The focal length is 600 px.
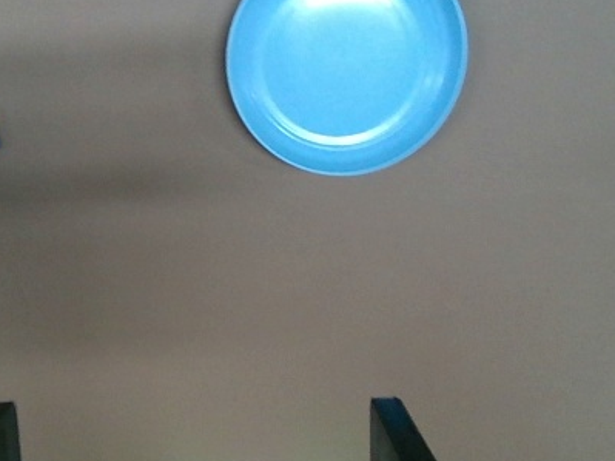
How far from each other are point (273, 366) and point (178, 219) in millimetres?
187

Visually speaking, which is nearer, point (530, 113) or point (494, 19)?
point (494, 19)

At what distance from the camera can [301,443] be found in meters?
0.669

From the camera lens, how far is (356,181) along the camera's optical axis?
21.87 inches

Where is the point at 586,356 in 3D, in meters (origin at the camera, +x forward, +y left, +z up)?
(0.659, -0.284, -0.129)

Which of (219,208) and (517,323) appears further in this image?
(517,323)

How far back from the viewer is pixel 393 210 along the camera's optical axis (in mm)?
571

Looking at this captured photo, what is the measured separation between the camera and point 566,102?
0.547 meters

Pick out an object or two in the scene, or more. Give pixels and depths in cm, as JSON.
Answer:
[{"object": "blue plate", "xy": [349, 56], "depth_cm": 50.5}]

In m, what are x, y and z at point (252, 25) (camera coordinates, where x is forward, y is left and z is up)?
(0.477, 0.045, 0.168)

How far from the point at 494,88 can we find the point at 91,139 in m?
0.358

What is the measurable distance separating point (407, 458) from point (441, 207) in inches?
18.37

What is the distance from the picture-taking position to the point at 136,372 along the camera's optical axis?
61.3 centimetres

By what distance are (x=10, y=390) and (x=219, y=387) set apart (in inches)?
8.74

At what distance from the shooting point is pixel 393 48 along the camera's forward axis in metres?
0.506

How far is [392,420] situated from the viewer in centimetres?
14.0

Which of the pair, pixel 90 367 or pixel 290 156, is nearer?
pixel 290 156

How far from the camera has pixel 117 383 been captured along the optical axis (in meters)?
0.616
